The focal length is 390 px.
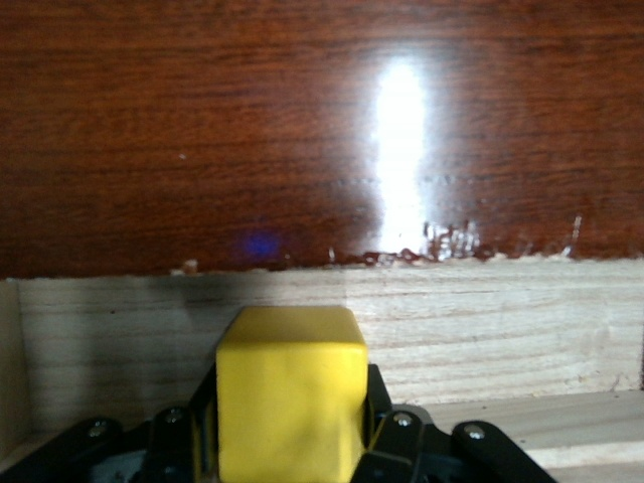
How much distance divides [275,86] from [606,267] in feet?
0.622

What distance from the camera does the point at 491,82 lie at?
0.088m

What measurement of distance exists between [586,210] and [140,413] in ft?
0.607

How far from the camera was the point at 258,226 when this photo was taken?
0.085 metres

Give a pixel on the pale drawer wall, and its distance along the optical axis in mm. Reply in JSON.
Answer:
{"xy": [483, 332], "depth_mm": 186}

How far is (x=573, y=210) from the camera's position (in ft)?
0.300

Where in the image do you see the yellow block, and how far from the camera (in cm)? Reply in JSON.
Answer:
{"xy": [290, 387], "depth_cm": 12.8}

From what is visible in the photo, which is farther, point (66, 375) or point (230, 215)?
point (66, 375)

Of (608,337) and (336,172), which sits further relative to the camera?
(608,337)

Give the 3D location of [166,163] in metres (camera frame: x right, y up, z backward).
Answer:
(-0.033, 0.017, -0.082)

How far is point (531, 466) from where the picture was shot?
93mm

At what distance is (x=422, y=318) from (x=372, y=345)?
2.6cm

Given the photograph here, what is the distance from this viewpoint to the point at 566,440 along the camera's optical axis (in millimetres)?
159

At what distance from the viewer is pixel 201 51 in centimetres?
8.1

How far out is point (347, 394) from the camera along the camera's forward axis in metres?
0.129

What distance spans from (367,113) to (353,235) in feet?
0.089

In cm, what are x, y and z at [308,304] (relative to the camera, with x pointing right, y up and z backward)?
(-0.7, -2.8, -17.6)

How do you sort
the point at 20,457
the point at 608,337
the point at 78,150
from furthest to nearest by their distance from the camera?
the point at 608,337, the point at 20,457, the point at 78,150

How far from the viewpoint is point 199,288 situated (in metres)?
0.170
